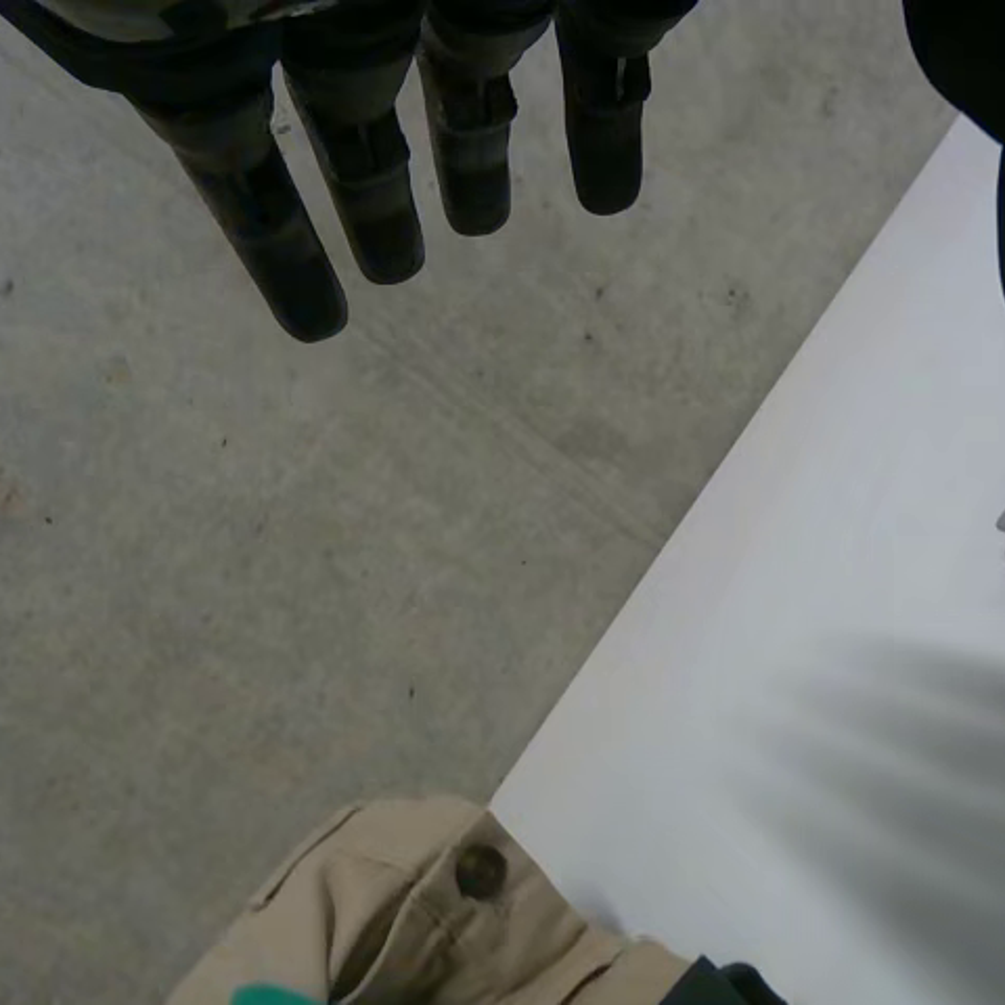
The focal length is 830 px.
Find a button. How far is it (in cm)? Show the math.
Pixel: (480, 869)
Edges: (481, 844), (481, 899)
Apparent span = 899 - 844 = 55 px
Actual span ≈ 1.9 cm
Depth = focal length × actual span / apparent span = 830 × 1.9 / 55 = 28.7 cm
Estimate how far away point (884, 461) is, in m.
0.43
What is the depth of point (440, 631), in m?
0.64
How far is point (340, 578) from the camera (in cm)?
61.6
